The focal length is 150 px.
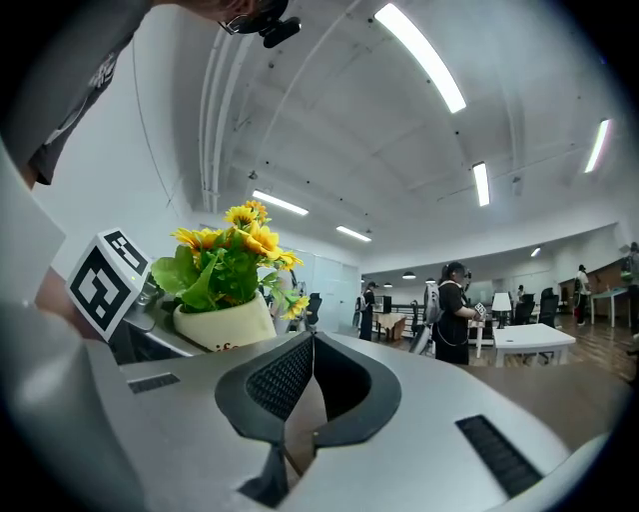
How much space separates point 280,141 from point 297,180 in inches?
45.67

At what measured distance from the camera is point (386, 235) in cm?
537.0

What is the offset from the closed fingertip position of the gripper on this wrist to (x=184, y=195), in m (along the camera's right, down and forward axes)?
(-2.662, -1.240, 2.191)

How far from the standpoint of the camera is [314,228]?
199.85 inches

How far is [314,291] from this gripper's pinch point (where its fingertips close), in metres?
4.784

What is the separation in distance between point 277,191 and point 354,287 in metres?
4.423

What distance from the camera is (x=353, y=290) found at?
5.762 meters

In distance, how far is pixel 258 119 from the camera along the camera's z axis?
208.9 centimetres

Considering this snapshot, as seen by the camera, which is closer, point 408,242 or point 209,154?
point 209,154

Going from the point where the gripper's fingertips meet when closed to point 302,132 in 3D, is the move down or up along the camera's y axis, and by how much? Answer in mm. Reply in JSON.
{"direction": "up", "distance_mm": 2355}

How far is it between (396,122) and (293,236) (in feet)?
12.601

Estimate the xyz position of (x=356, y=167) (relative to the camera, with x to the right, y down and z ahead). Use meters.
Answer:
(0.871, -1.974, 3.066)

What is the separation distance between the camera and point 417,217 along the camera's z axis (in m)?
4.434

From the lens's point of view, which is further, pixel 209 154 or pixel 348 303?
pixel 348 303

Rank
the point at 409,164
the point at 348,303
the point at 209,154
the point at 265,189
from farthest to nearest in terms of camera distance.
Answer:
the point at 348,303
the point at 265,189
the point at 409,164
the point at 209,154

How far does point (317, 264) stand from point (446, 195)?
4407mm

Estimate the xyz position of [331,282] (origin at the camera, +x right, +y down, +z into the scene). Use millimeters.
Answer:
(481, 963, 5226)

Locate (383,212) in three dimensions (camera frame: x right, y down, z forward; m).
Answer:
(2.151, -1.397, 4.616)

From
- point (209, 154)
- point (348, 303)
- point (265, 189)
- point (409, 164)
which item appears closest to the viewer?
point (209, 154)

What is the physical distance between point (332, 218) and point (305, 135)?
2923mm

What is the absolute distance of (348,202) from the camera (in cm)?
439.1

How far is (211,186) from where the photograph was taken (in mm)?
2488

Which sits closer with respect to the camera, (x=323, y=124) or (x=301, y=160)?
(x=323, y=124)

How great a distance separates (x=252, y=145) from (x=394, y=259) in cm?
539.6

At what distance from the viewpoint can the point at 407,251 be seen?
4.679 meters

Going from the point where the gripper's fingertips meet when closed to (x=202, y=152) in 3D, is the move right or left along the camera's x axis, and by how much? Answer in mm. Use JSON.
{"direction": "left", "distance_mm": 1690}

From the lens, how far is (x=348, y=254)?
5.875 m
